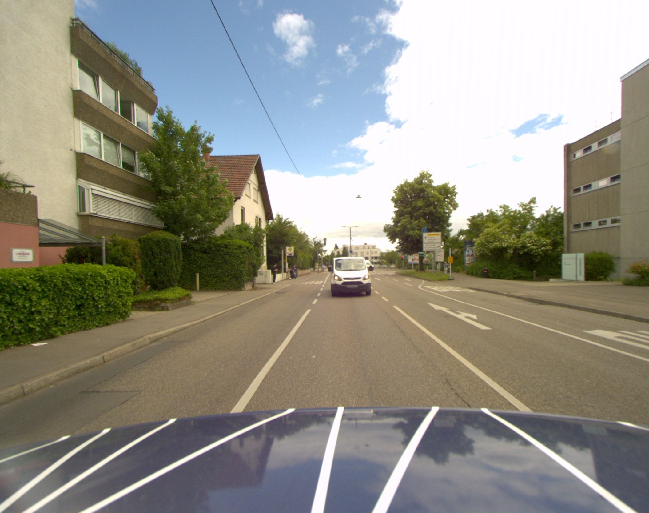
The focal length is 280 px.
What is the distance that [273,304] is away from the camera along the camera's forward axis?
12676mm

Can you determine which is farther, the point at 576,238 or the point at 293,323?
the point at 576,238

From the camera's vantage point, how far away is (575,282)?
57.2ft

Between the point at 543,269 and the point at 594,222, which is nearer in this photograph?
the point at 594,222

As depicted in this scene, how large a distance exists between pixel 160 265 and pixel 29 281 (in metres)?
4.75

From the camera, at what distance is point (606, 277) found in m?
17.1

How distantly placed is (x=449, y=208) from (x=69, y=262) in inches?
1499

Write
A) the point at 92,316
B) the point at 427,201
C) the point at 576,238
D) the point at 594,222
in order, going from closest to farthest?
the point at 92,316, the point at 594,222, the point at 576,238, the point at 427,201

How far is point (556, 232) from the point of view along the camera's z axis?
25.6 meters

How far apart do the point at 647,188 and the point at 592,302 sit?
1493 centimetres

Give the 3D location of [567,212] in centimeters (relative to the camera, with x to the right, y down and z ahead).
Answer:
(2256, -406, 2473)

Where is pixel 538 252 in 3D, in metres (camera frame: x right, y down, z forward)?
(19.17, -0.37, 23.89)

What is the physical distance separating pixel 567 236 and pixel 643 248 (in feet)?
21.6

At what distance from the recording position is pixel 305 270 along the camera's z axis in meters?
44.8

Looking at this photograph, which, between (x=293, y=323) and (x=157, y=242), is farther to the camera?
(x=157, y=242)

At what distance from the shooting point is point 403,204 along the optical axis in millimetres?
43037

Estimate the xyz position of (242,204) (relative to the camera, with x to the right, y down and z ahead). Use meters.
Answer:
(-7.37, -4.72, 26.43)

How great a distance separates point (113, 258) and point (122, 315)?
4.25 metres

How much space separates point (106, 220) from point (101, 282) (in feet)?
27.0

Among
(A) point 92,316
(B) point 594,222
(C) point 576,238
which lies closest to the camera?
(A) point 92,316

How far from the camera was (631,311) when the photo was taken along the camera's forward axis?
337 inches

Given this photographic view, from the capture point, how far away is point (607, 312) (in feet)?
29.1

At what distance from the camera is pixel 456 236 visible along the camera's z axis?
43.7 metres
